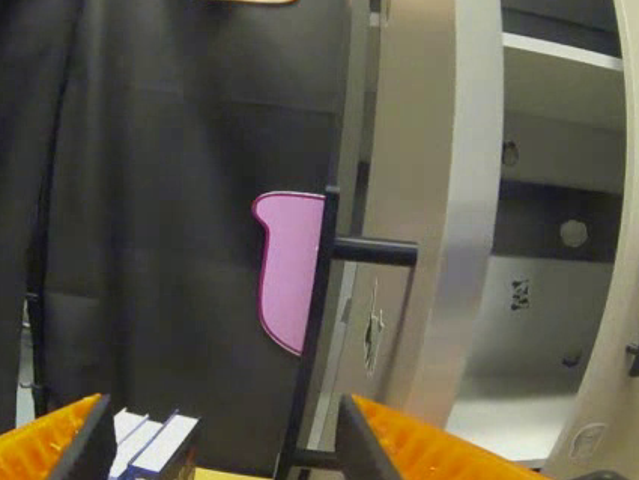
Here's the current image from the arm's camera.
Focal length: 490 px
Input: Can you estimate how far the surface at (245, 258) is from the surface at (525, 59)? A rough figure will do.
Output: 50 centimeters.
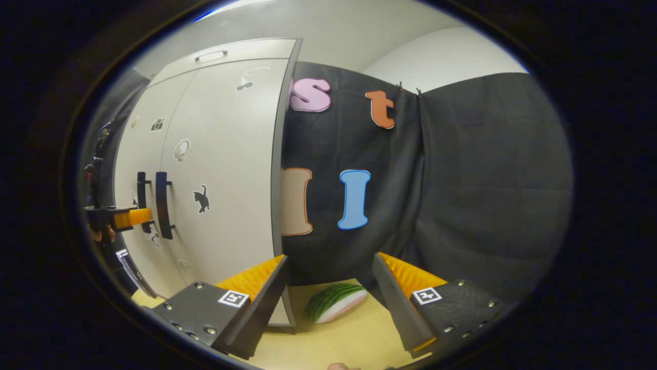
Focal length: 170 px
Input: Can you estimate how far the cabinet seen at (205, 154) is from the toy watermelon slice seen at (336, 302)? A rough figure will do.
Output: 64 centimeters.
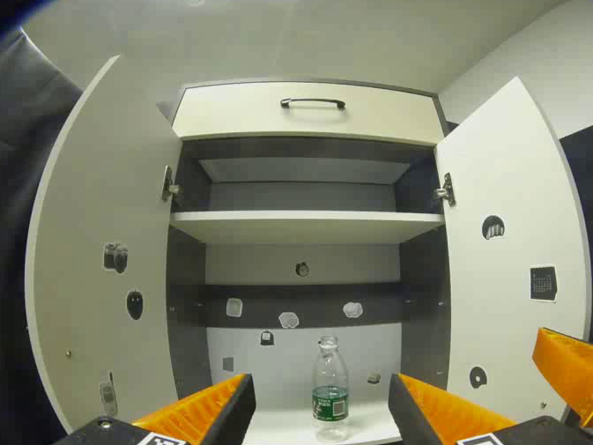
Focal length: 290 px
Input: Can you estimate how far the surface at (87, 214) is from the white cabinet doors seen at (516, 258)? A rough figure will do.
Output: 46 centimeters.
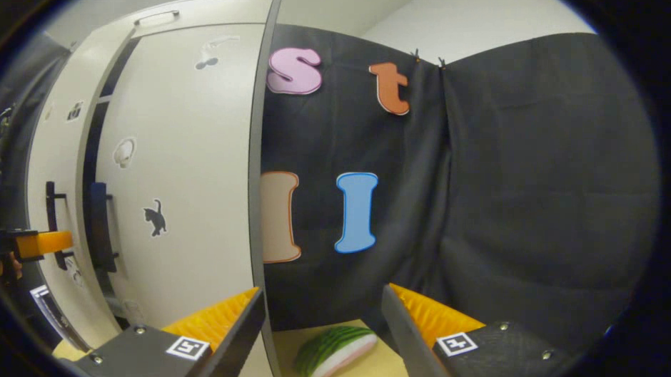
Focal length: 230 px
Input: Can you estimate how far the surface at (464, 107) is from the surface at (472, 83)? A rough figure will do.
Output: 15 centimeters.
